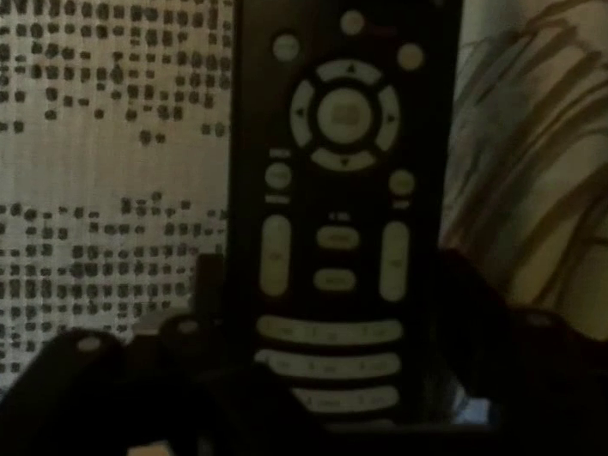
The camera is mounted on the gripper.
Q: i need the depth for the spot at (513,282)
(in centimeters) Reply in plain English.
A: Approximately 16.3 cm.
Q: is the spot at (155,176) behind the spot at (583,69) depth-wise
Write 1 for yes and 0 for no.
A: 1
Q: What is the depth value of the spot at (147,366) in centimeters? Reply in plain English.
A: Close to 11.6 cm.
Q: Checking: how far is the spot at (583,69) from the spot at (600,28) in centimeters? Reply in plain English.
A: My estimate is 1.1 cm.
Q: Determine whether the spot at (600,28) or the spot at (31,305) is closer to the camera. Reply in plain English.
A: I'd say the spot at (600,28).
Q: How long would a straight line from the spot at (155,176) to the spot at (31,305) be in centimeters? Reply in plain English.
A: Roughly 7.9 cm in a straight line.
